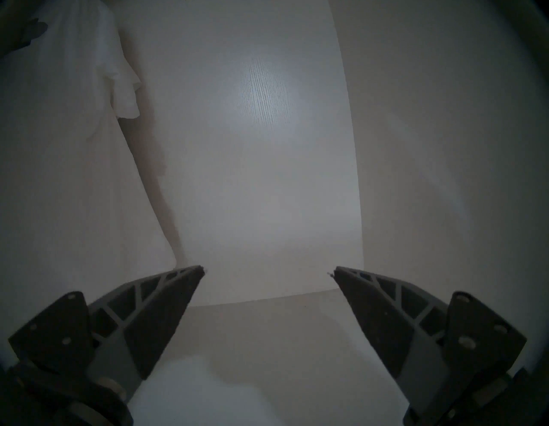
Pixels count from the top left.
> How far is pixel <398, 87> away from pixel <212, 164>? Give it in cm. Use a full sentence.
The actual distance between pixel <398, 87> and pixel <212, 164> is close to 39.3 cm.
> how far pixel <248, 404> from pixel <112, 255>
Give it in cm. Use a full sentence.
The straight-line distance between pixel <248, 404> and pixel <112, 255> is 36.0 cm.
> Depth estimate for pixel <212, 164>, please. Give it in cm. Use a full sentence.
The estimated depth of pixel <212, 164> from the camera is 48.3 cm.
